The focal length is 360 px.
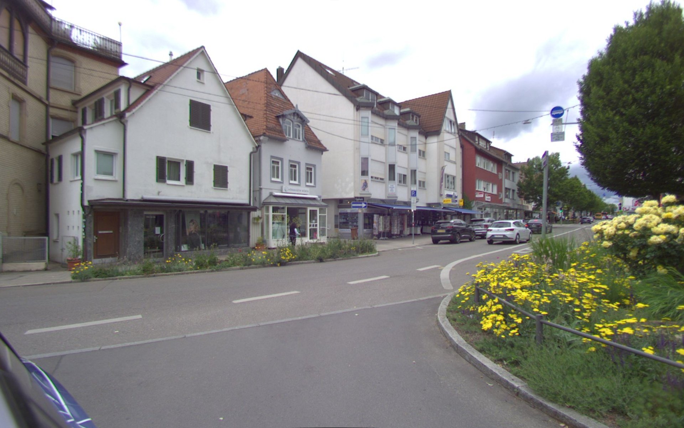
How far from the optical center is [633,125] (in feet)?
38.2

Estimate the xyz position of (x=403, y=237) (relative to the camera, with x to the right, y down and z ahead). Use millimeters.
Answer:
(5725, 2042, 30426)

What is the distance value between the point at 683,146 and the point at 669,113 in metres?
1.07

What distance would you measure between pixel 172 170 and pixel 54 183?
5211 mm

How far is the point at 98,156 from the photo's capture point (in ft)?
47.8

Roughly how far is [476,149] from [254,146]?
30.5 meters

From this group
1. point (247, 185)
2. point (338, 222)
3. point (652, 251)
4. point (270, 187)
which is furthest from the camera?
point (338, 222)

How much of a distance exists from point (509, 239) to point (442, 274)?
1281cm

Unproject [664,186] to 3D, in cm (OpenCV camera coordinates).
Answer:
(1085, -86, 1175)

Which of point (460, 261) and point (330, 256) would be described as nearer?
point (460, 261)

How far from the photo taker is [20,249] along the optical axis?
51.2 ft

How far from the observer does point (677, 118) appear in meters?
10.9

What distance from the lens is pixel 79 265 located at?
37.5 feet

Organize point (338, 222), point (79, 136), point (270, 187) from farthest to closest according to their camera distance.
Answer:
point (338, 222)
point (270, 187)
point (79, 136)

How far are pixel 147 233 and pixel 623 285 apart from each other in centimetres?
1653

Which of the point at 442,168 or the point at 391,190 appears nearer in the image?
the point at 391,190

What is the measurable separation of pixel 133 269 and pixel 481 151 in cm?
4009

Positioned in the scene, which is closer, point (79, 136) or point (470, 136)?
point (79, 136)

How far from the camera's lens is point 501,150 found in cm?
5373

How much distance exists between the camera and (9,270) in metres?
13.5

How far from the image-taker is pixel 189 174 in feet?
55.8

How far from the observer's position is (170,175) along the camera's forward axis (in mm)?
16779

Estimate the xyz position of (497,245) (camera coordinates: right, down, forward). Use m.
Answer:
(9.57, 1.89, 21.18)
